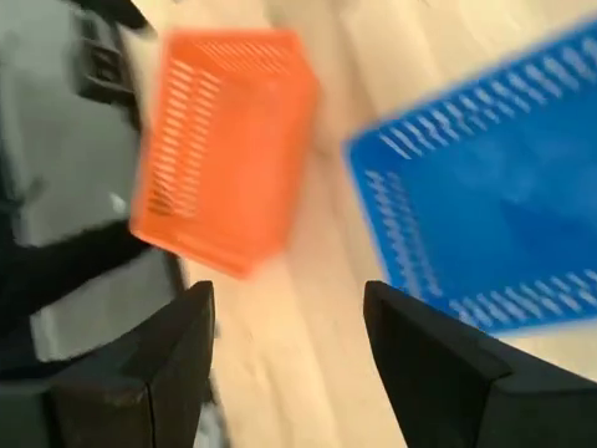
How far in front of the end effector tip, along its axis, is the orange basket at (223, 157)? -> 237 mm.
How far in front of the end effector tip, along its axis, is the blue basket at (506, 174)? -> 123 mm.
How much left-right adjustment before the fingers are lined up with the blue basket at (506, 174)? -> Right by 128 mm.
